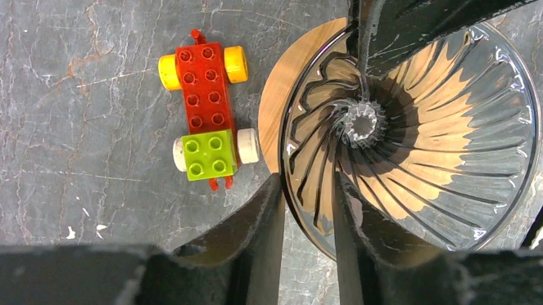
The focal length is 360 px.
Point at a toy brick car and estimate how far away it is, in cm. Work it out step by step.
Location: (197, 70)
Edges: (196, 30), (221, 176)
Size in the image = √((221 - 196)² + (176 - 30)²) = 148 px
Real size ≈ 10.8 cm
Distance from the camera = focal length · real size / size in the image = 360 · 10.8 / 148 = 26.3 cm
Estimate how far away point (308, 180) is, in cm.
15.3
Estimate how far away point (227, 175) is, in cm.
24.7
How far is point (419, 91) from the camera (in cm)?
17.8
